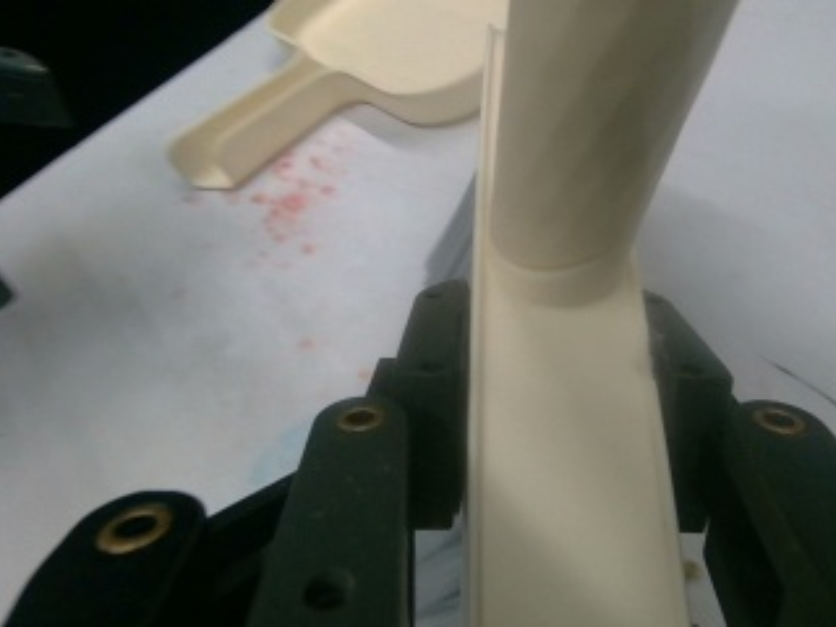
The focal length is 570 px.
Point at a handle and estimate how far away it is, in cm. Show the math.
Pixel: (218, 152)
Edges: (186, 177), (331, 70)
Size in pixels = √((331 − 186)² + (177 − 70)²) = 180 px
Physical size ≈ 8.2 cm
Depth = focal length × physical size / size in pixels = 570 × 8.2 / 180 = 26.0 cm
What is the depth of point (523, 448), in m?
0.079
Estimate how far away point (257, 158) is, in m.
0.257
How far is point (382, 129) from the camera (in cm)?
25.1
